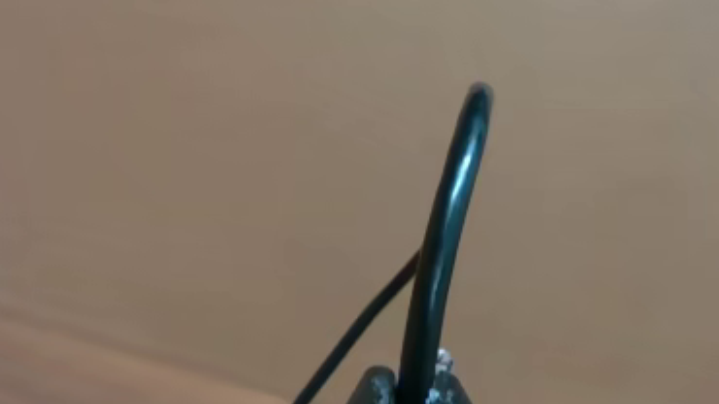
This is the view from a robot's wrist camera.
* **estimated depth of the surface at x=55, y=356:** 85.1 cm
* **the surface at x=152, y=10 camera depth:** 65.1 cm
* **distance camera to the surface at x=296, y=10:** 61.6 cm
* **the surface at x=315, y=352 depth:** 81.4 cm
